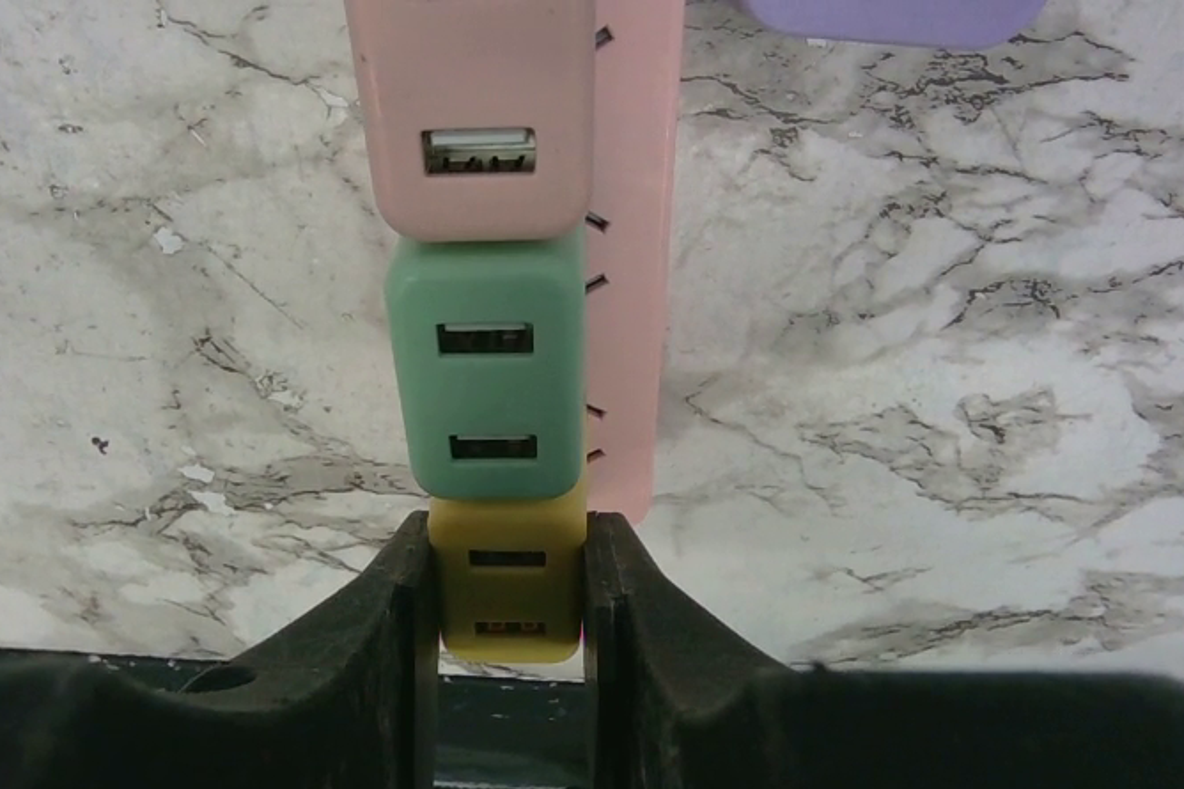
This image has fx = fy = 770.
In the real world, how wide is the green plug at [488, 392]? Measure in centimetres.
2.4
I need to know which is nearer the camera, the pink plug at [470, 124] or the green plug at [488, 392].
pink plug
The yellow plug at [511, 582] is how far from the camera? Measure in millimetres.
127
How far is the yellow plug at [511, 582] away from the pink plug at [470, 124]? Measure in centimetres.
7.3
